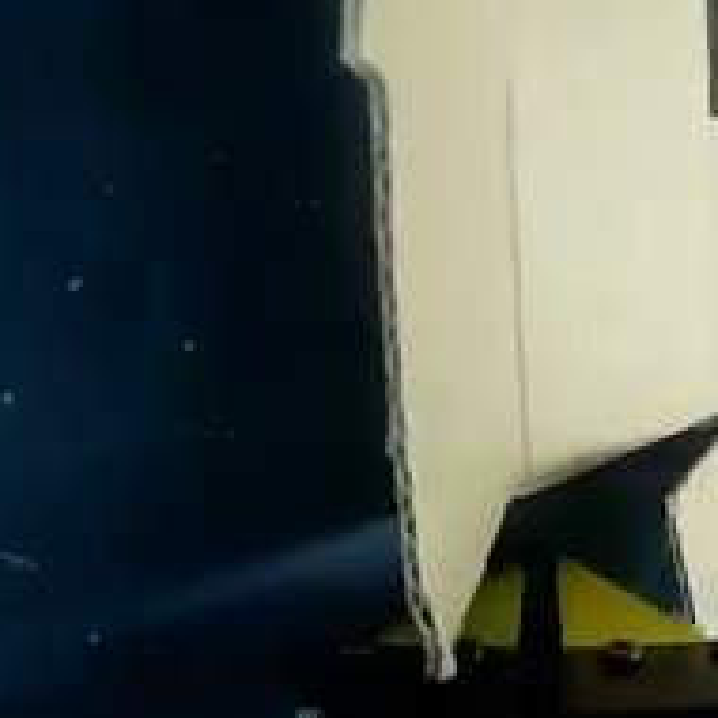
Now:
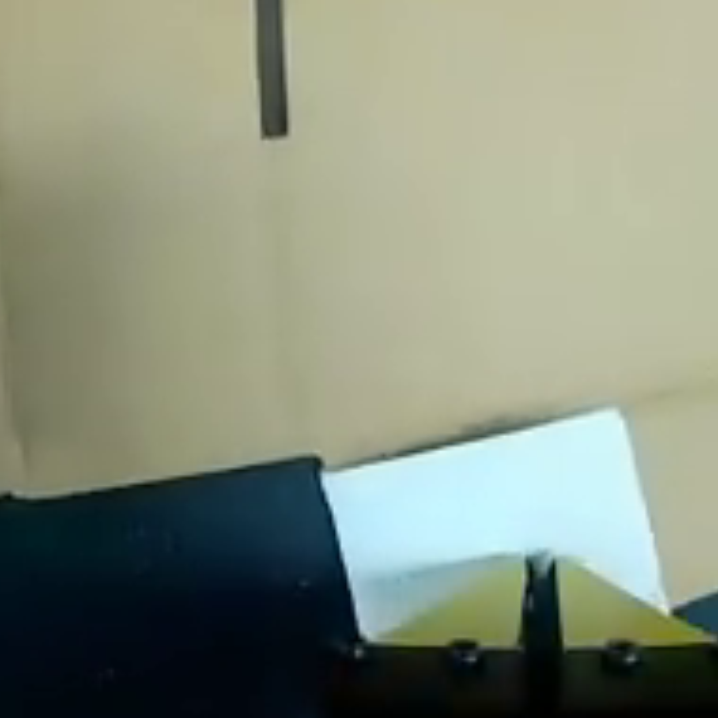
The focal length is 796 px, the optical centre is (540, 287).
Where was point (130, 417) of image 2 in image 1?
[609, 390]
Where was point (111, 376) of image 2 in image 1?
[597, 350]
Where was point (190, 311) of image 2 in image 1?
[659, 283]
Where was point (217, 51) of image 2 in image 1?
[679, 21]
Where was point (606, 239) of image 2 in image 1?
out of view
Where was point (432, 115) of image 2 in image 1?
out of view
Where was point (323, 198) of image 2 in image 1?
out of view
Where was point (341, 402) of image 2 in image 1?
out of view
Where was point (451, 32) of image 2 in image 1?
out of view
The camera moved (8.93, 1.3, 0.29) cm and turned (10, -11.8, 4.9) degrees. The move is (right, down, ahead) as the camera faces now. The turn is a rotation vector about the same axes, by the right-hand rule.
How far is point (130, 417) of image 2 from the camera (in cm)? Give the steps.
In image 1: (609, 390)
Lens distortion: too large to triangulate
Depth by eye ≈ 9.8 cm
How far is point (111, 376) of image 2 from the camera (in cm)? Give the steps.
In image 1: (597, 350)
Lens distortion: too large to triangulate
Depth by eye ≈ 9.7 cm
